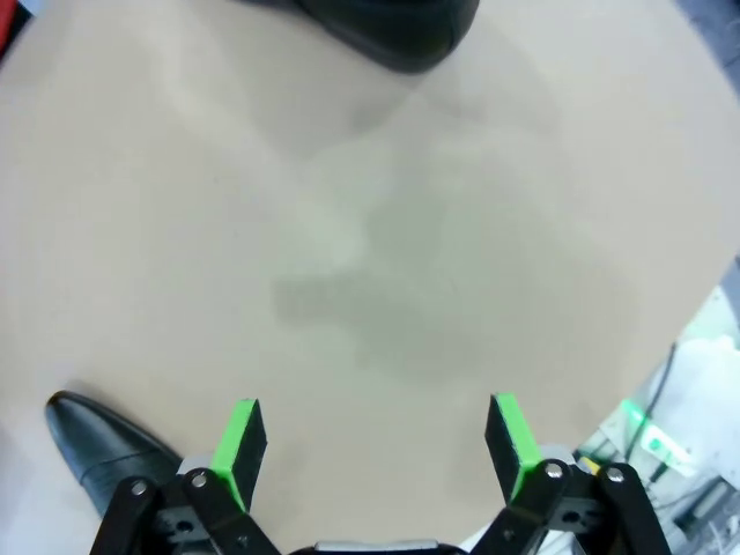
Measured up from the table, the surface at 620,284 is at 0.0 cm.
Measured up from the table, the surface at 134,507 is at 19.7 cm.
